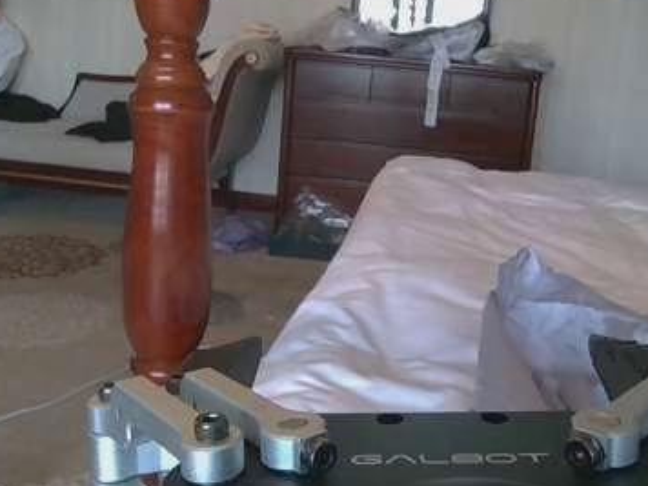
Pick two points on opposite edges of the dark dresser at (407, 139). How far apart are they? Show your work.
True span ≈ 115.5 cm
Edges: (283, 132), (532, 147)
Span in the image = √((532 - 283)² + (147 - 132)²) = 249 px
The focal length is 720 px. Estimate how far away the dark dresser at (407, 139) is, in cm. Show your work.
Distance = focal length × true span / span in the image = 720 × 115.5 / 249 = 334.0 cm
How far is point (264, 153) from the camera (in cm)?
388.4
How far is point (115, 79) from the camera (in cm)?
380.1
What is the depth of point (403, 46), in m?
3.33
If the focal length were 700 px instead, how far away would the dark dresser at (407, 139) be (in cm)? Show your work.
Distance = focal length × true span / span in the image = 700 × 115.5 / 249 = 324.7 cm
